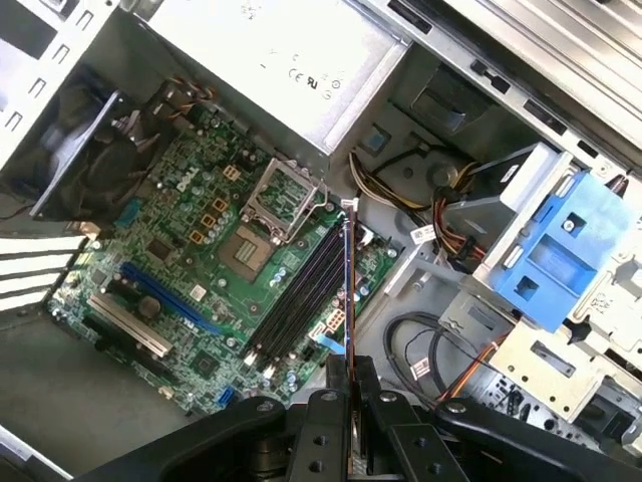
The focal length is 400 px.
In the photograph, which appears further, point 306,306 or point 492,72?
point 306,306

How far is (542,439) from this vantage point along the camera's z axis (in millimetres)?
92

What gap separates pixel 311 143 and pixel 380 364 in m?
0.242

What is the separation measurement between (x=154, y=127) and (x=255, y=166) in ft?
0.333

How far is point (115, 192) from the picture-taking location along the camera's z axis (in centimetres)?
29.7

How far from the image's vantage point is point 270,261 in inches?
14.60

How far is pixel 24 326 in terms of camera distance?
0.344 m

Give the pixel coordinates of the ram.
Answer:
(348,291)

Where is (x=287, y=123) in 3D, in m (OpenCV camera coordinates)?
(-0.020, -0.070, 0.226)

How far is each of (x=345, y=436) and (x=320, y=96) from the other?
185 mm

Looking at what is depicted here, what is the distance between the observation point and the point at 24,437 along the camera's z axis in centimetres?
25.4

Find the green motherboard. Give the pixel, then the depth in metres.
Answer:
(202, 261), 0.371 metres

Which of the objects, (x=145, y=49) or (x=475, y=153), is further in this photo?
(x=475, y=153)

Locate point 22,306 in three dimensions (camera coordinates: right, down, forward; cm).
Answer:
(-26.7, 5.5, 35.0)

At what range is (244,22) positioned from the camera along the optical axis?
22.3 centimetres

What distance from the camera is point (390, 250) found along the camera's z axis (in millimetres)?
367

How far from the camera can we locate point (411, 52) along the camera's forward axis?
0.233 m

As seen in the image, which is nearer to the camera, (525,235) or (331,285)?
(525,235)

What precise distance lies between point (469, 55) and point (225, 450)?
0.219 metres
